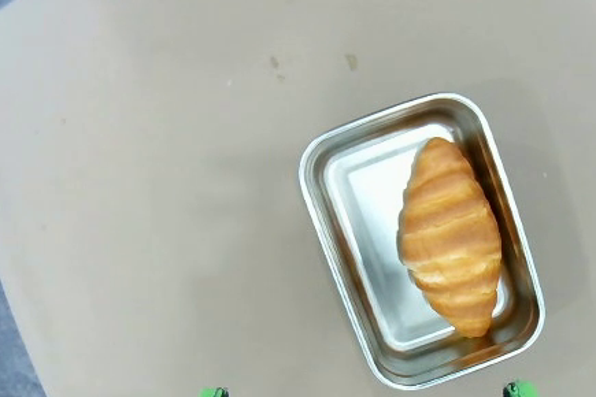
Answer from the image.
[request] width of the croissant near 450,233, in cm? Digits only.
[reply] 7.0
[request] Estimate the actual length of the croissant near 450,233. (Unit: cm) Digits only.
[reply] 12.7
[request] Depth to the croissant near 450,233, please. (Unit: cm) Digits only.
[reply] 32.8
